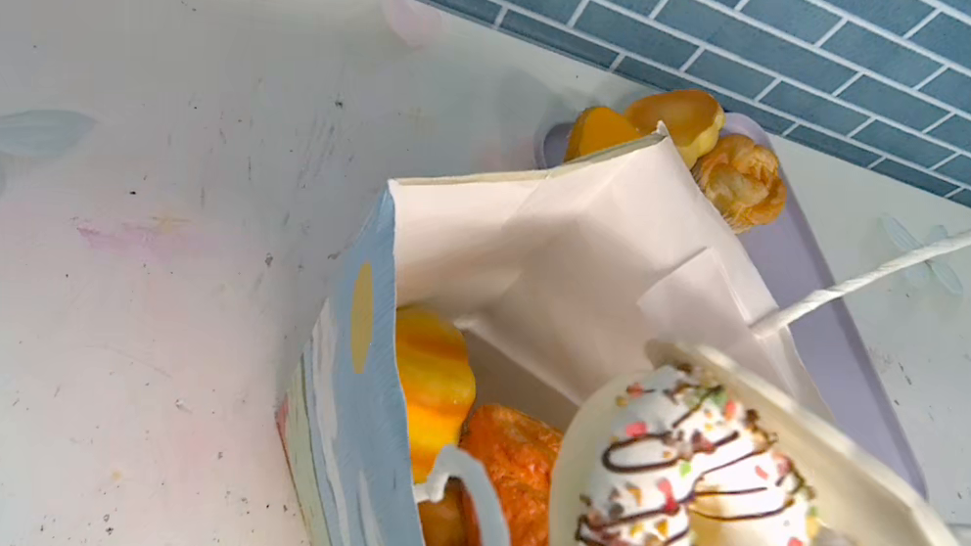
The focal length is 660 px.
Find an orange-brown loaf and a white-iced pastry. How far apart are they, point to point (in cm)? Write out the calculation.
Orange-brown loaf: at (738, 174), depth ≈ 58.3 cm
White-iced pastry: at (699, 521), depth ≈ 16.8 cm
Gap across the image ≈ 20.3 cm
Depth gap = 58.3 - 16.8 = 41.5 cm
Distance = √(gap across the image² + depth gap²) = √(20.3² + 41.5²) = 46.2 cm
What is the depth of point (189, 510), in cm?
36.6
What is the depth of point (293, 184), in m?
0.468
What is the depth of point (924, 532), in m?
0.150
